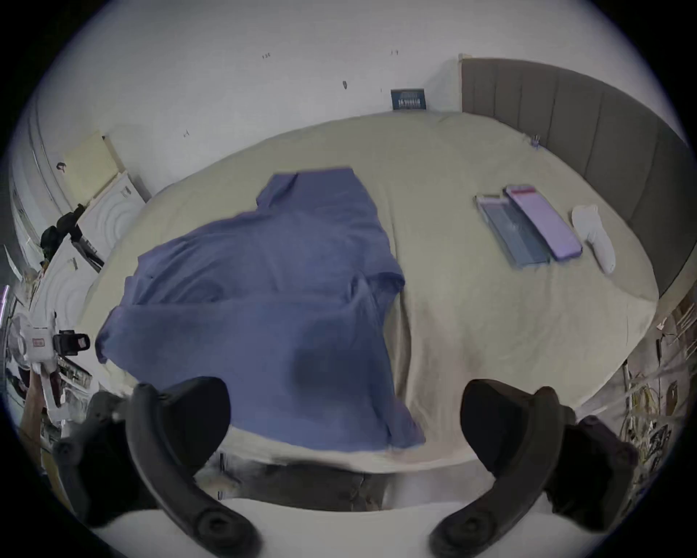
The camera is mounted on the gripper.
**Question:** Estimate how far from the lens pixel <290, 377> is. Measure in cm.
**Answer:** 18.6

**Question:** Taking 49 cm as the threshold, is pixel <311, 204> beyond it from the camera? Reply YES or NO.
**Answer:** NO.

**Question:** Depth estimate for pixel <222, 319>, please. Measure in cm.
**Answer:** 23.5

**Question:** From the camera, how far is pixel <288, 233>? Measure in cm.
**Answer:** 28.9

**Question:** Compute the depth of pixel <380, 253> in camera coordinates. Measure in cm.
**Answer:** 23.6

